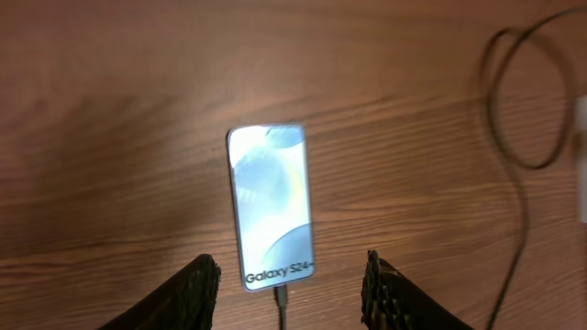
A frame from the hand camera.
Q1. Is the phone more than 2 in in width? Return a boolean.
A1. True

